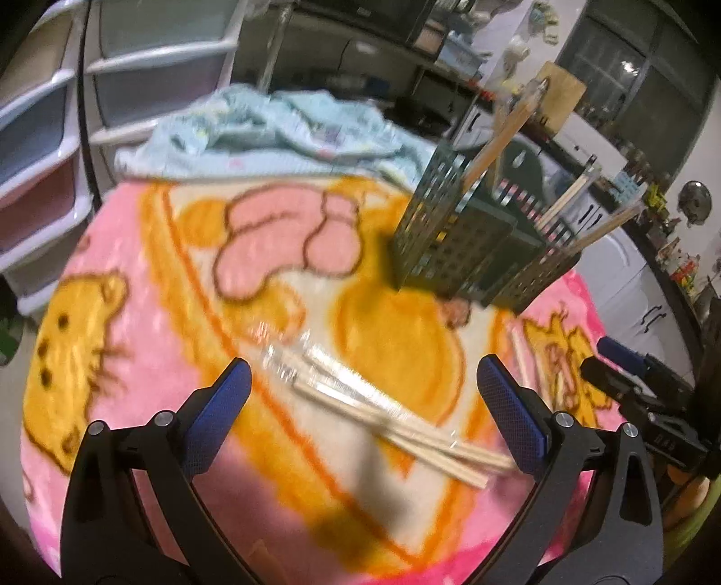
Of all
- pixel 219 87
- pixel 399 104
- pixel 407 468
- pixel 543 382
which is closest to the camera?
pixel 407 468

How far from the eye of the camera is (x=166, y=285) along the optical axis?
0.571ft

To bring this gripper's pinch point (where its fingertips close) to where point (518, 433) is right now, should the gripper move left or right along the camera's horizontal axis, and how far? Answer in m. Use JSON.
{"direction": "right", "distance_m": 0.050}

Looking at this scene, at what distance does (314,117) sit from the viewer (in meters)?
0.37

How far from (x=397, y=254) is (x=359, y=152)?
17.2cm

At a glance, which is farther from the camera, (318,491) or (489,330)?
(489,330)

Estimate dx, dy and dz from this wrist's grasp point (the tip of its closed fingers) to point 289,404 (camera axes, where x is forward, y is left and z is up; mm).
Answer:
(29, 44, -39)

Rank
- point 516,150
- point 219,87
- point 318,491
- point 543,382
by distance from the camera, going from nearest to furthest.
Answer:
1. point 318,491
2. point 516,150
3. point 543,382
4. point 219,87

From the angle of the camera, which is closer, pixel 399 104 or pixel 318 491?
pixel 318 491

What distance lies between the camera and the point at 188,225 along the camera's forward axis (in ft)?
0.70

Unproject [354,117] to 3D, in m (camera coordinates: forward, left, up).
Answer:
(0.393, 0.009, 0.275)

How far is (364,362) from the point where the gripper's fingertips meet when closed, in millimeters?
69

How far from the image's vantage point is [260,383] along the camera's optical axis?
161mm

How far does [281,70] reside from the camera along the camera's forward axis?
2.449 ft

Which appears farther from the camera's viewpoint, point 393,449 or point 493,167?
point 493,167

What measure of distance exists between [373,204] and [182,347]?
0.26 m

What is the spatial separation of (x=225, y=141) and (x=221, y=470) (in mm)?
342

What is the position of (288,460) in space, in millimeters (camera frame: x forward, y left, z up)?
(136, 42, -102)

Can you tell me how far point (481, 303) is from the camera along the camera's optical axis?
0.28 m

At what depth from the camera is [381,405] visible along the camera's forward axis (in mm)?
175

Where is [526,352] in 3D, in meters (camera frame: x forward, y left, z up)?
(0.266, -0.186, -0.073)

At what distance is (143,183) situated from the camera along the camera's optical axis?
0.22 meters

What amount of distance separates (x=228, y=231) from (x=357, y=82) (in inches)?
33.01

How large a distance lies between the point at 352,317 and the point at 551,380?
24.5 centimetres

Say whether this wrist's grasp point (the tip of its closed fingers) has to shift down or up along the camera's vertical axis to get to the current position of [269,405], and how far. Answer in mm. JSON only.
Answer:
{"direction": "down", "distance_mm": 39}

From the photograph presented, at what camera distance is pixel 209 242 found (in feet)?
0.69

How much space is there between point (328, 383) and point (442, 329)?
0.12 meters
